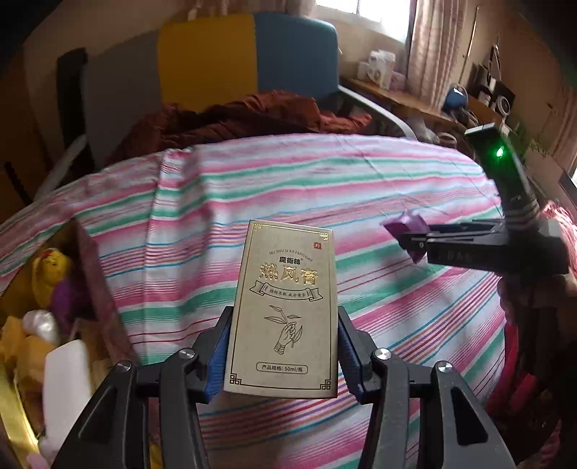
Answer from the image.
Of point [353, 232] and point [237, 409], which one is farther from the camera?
It would be point [353, 232].
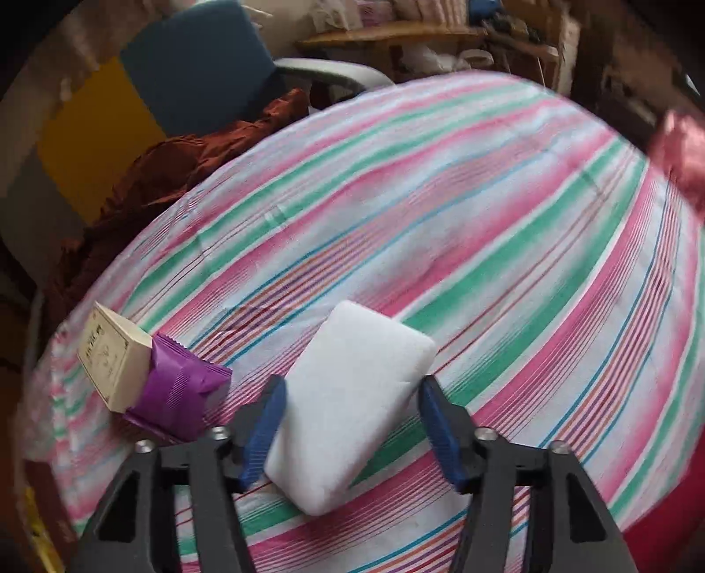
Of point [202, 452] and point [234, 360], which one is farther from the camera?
It would be point [234, 360].
